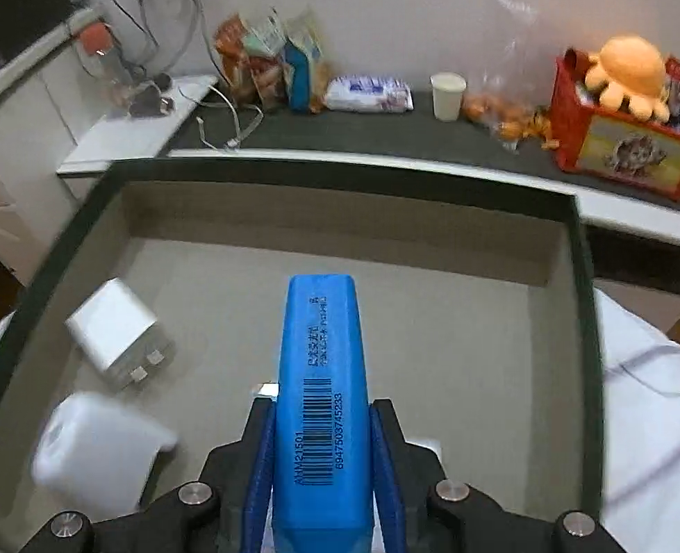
(1) Looking at this photo, what's the depth of the spot at (629, 396)? In inches, please.
Solution: 7.3
(2) Relative to the camera, is the spot at (321, 551) nearer than the spot at (51, 399)? Reply YES or NO.
Solution: YES.
(3) Depth-wise, the spot at (633, 464) or the spot at (610, 192): which comes first?
Solution: spot at (633, 464)
(4) From this vantage point, how far off is the spot at (567, 182)? In inches, please.
Solution: 29.3
